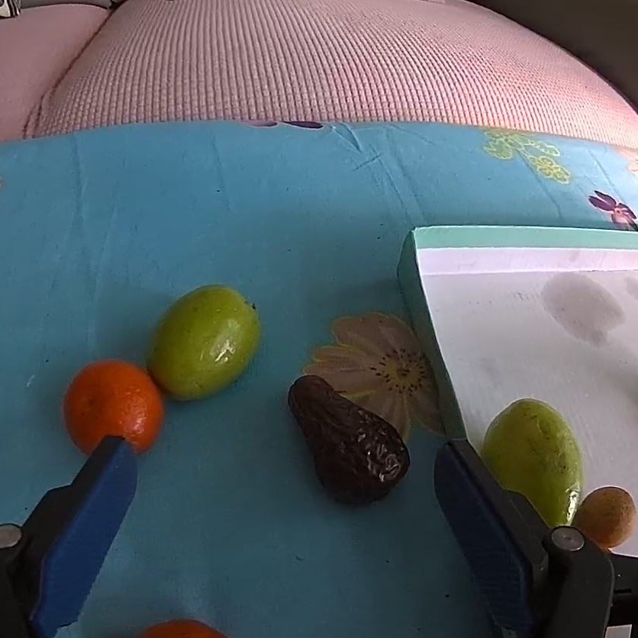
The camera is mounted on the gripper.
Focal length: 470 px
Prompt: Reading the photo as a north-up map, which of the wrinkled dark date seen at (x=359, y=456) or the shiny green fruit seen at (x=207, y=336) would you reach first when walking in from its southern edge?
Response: the wrinkled dark date

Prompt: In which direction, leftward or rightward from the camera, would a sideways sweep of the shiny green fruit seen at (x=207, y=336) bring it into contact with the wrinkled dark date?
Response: rightward

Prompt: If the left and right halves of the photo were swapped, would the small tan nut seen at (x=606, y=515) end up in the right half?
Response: no

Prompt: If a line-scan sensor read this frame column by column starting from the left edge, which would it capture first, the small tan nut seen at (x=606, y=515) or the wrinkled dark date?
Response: the wrinkled dark date

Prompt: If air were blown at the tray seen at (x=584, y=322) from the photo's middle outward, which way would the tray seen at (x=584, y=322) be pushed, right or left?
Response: right

